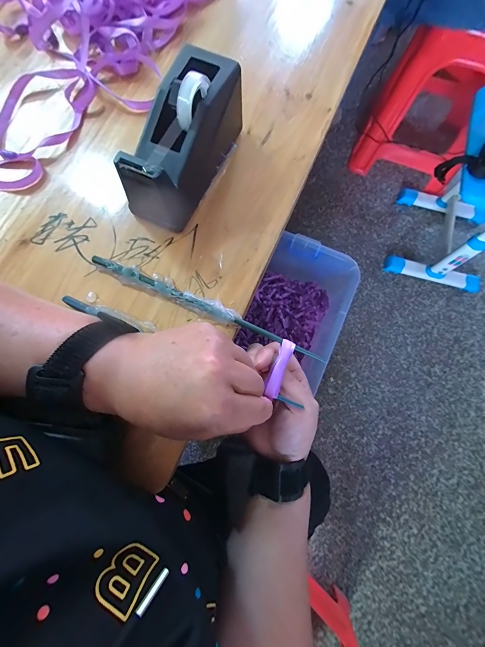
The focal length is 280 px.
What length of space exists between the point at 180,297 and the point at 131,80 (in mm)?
288

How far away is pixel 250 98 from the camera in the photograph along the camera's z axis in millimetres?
325

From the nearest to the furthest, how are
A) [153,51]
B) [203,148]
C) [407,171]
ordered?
[203,148]
[153,51]
[407,171]

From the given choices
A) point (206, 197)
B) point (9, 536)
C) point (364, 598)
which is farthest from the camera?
point (364, 598)

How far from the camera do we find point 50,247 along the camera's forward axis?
0.915 feet

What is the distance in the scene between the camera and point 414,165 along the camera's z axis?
1.04m

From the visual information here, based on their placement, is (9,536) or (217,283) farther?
(217,283)

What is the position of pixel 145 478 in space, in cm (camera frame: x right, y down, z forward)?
(-7.9, 12.7, 22.8)

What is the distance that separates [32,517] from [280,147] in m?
0.38

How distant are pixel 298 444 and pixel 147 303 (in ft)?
0.63

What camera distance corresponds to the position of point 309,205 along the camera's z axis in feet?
3.60

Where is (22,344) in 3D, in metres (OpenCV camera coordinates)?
(-0.146, 0.014, 0.184)

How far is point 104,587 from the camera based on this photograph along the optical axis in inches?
6.42

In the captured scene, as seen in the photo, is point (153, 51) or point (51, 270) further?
point (153, 51)

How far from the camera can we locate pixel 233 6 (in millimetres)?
358

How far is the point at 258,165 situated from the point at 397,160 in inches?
40.75

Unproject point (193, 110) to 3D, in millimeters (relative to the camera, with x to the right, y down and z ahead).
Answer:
(-42, -185, 241)

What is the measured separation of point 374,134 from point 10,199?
1.18m

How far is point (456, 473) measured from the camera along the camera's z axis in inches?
34.19

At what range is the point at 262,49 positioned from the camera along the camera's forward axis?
347mm

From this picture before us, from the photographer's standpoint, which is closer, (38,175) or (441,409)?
(38,175)

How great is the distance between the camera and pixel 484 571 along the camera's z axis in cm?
80.9

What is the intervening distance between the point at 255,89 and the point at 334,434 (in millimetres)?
895
